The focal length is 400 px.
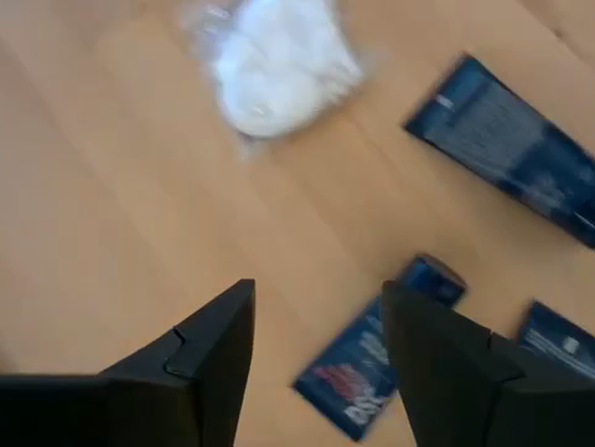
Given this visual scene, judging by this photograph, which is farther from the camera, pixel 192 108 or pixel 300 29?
pixel 192 108

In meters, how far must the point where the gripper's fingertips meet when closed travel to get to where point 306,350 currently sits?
0.124

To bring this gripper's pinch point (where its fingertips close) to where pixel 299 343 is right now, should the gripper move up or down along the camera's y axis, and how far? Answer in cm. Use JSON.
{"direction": "down", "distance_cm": 4.7}

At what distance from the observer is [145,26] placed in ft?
0.831

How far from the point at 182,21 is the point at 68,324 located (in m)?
0.212

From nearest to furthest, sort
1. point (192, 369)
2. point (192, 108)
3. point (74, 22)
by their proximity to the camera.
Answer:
1. point (192, 369)
2. point (192, 108)
3. point (74, 22)

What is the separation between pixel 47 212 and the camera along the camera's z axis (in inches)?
10.61

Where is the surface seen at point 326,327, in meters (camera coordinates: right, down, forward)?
(0.016, 0.057, 0.220)

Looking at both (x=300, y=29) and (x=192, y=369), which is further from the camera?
(x=300, y=29)

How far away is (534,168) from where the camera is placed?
6.95 inches

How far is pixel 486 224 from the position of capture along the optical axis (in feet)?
0.662

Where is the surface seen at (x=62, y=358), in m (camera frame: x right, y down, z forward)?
(-0.160, 0.092, 0.264)

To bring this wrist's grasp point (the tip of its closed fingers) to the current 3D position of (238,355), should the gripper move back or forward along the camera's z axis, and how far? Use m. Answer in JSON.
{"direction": "back", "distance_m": 0.027}

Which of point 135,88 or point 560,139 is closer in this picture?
point 560,139

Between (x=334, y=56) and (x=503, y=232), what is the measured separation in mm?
121

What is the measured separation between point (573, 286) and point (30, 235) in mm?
328

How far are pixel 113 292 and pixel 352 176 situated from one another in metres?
0.169

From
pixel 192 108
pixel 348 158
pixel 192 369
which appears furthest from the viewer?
pixel 192 108

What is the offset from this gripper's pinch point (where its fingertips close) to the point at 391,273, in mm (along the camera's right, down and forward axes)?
(43, 6, 103)

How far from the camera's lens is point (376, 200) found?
21.5cm

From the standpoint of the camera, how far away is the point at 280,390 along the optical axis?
22.6cm

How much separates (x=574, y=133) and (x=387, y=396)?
0.506 ft

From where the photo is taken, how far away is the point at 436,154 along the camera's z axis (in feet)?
0.683

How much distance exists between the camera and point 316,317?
8.72 inches

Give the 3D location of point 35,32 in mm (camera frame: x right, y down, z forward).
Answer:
(-187, -135, 276)

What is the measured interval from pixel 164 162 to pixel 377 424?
0.638ft

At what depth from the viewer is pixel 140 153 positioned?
0.827 feet
